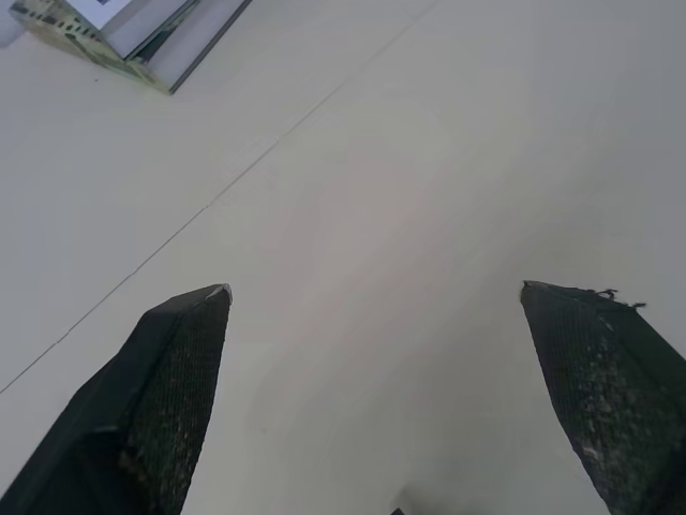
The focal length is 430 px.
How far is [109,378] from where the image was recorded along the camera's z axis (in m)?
0.061

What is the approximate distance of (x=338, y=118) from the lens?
0.287 metres

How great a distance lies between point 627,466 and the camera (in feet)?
0.216

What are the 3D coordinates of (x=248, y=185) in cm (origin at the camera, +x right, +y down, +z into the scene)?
(-6.4, -5.0, 28.7)

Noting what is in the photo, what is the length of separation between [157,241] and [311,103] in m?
0.145

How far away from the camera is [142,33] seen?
1.088 ft

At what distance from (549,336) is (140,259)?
27.1 centimetres

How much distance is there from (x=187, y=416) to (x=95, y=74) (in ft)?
1.439

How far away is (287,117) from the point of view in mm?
301

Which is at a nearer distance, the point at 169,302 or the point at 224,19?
the point at 169,302

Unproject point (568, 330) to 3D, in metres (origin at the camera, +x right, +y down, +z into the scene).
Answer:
(0.044, 0.014, 0.081)

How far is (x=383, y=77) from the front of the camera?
0.949 feet

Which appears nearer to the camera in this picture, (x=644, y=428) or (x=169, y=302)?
(x=644, y=428)

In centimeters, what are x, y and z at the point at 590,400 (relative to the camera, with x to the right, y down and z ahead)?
(4.4, 2.5, 7.5)

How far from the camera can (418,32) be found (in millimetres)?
297

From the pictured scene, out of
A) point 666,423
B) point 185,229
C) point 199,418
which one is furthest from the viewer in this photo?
point 185,229

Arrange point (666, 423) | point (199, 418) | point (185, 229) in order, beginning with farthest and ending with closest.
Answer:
point (185, 229)
point (199, 418)
point (666, 423)

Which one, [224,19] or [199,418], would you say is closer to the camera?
[199,418]

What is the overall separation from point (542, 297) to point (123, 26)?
1.202 ft

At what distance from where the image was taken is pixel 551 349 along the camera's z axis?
0.289 ft

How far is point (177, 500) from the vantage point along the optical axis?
0.069 meters

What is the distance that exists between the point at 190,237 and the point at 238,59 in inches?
6.33

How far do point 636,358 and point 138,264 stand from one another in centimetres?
29.0
